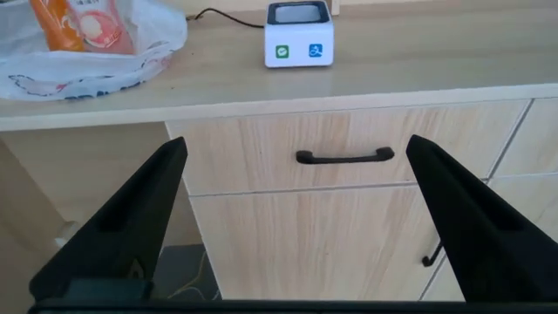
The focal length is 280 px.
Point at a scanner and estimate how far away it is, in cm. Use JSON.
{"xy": [299, 44], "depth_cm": 39.2}
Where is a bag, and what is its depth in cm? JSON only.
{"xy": [96, 71], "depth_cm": 36.5}
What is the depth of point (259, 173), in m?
0.421
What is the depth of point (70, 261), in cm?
6.5
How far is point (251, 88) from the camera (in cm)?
37.6
